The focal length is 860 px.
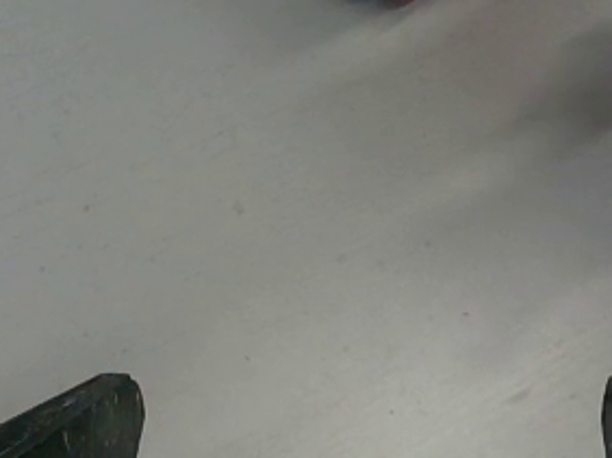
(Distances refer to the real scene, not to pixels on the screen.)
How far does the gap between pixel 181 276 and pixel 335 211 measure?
7.7 centimetres

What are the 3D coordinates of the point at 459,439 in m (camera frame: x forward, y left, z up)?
(0.356, -0.066, -0.090)

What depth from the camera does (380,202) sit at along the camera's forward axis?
1.328 ft

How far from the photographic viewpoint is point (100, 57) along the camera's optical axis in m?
0.440

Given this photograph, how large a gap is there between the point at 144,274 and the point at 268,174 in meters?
0.074

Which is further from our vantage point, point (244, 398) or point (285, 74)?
point (285, 74)

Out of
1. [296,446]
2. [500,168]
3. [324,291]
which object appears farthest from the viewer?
[500,168]

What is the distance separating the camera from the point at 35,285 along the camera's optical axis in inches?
15.32

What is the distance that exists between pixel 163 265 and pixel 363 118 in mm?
121

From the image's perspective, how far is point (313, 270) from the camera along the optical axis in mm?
391

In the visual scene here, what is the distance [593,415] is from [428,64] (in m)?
0.194

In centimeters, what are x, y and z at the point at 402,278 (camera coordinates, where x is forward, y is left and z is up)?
(38.8, -4.4, -2.3)

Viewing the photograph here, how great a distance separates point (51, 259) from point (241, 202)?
0.290ft

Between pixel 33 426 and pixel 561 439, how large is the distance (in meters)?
0.286

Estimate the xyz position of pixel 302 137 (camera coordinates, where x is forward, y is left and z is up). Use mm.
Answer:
(420, 1, 43)

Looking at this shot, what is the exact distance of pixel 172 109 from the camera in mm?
427

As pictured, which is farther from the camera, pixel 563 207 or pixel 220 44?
pixel 220 44

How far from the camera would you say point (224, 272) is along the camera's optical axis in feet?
1.281

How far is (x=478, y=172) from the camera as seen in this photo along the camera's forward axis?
0.412m

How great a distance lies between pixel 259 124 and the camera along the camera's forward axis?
0.423m

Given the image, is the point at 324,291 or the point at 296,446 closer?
the point at 296,446

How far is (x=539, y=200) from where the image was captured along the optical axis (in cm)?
40.5

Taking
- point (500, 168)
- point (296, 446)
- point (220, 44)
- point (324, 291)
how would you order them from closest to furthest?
point (296, 446), point (324, 291), point (500, 168), point (220, 44)
